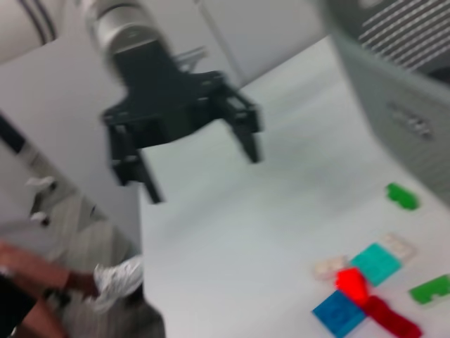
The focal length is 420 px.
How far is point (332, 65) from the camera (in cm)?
68.6
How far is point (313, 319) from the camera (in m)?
0.375
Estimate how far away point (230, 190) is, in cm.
57.4
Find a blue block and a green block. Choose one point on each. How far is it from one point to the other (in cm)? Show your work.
Blue block: pixel (375, 263), depth ≈ 37.7 cm
Green block: pixel (397, 193), depth ≈ 41.9 cm
Gap across the image ≈ 6.9 cm
Depth gap = 41.9 − 37.7 = 4.2 cm
Straight-line distance = √(gap across the image² + depth gap²) = √(6.9² + 4.2²) = 8.1 cm
